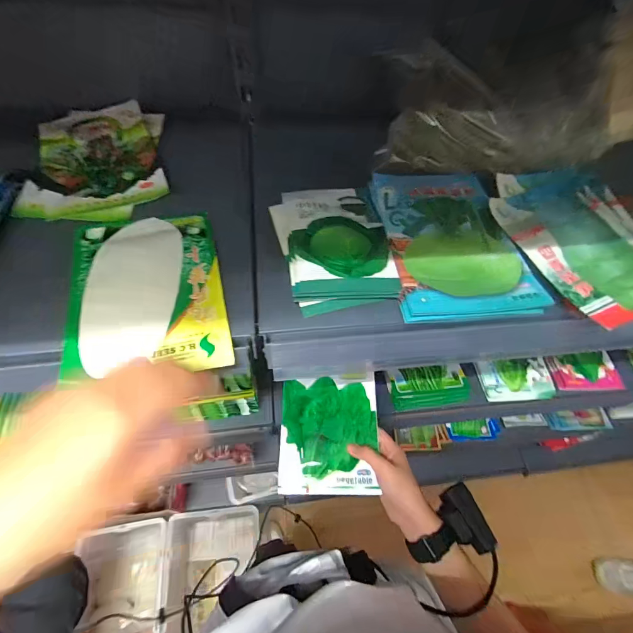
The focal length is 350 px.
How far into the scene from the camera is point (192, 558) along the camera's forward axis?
1224 mm

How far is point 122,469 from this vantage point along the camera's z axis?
17.4cm

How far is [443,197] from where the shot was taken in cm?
39.5

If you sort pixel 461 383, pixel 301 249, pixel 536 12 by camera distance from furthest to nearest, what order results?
pixel 461 383 → pixel 536 12 → pixel 301 249

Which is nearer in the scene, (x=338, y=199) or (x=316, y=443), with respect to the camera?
(x=338, y=199)

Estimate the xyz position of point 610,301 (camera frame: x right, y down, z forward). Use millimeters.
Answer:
(256, -13, 305)

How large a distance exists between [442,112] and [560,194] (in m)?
0.162

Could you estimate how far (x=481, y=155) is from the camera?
15.91 inches

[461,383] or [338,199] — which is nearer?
[338,199]

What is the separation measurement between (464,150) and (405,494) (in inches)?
16.00

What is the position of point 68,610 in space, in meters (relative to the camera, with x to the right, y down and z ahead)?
(-0.596, 0.706, 0.840)

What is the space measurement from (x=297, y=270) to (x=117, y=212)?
0.211 metres

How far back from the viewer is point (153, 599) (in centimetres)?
106.0

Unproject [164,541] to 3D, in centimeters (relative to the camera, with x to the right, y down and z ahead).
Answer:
(-48.2, 71.4, 111.0)

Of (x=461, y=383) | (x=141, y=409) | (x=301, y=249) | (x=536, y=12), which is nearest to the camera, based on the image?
(x=141, y=409)

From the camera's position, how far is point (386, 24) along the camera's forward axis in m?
0.404

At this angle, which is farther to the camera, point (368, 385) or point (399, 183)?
point (368, 385)

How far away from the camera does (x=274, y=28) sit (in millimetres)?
406

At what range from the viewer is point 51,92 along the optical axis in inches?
21.97

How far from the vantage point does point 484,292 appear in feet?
1.045

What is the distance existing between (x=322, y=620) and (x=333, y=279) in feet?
1.022

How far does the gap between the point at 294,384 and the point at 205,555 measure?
3.690 ft

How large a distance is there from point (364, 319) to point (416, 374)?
324mm
